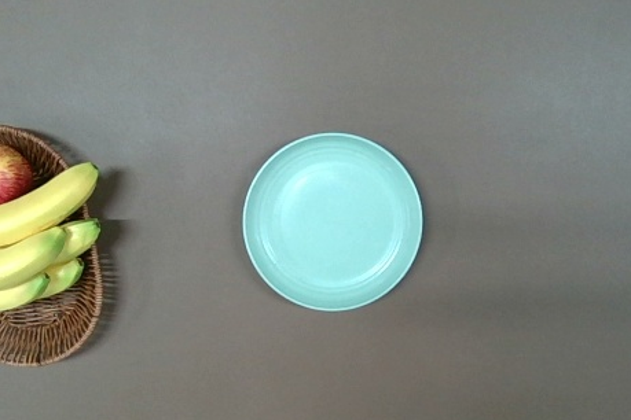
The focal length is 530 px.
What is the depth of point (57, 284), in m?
0.585
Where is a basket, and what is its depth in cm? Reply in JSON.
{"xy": [19, 330], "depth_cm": 64.2}
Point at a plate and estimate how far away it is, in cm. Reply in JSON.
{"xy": [334, 220], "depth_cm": 60.9}
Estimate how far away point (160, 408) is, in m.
0.668
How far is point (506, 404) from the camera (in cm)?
65.3
